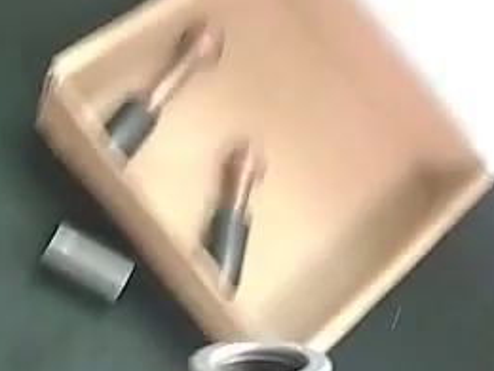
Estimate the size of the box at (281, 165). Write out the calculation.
Physical size ≈ 16.0 cm
Endpoints: (146, 3), (386, 291)
Size in pixels = √((386 - 146)² + (291 - 3)²) = 375 px
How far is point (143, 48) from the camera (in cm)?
37.9
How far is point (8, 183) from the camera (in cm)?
36.0
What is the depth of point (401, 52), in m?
0.431
